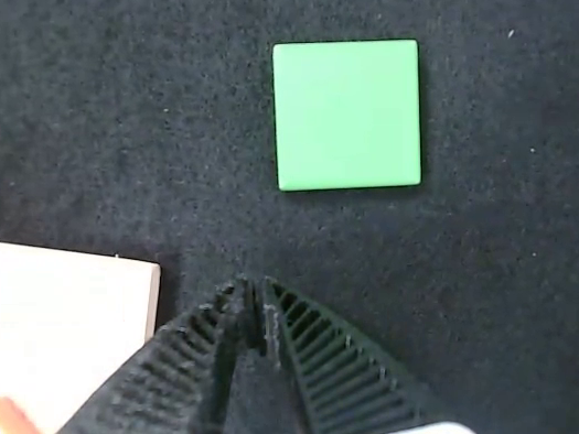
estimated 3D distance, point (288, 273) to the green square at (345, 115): 0.044 metres
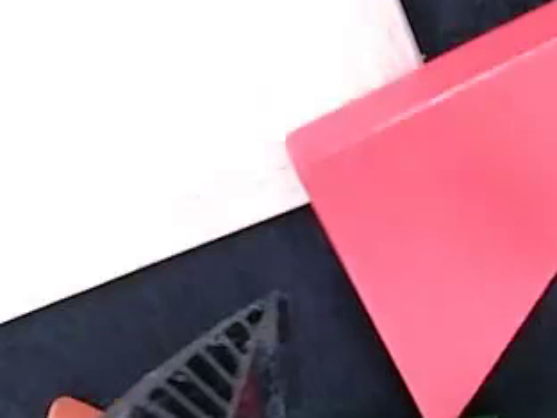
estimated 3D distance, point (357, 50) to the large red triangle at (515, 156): 0.028 metres
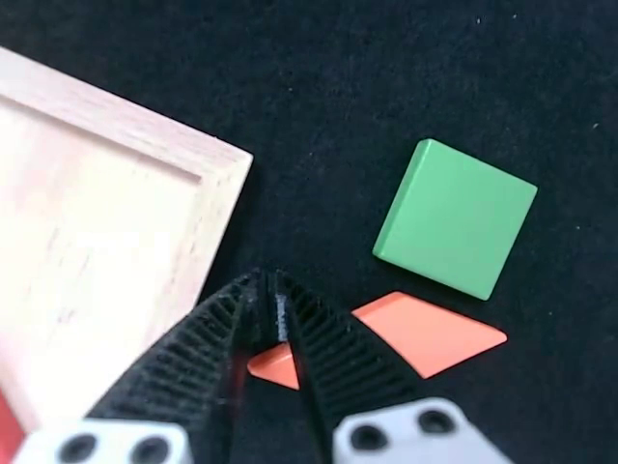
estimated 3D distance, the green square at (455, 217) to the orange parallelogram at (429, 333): 0.034 metres
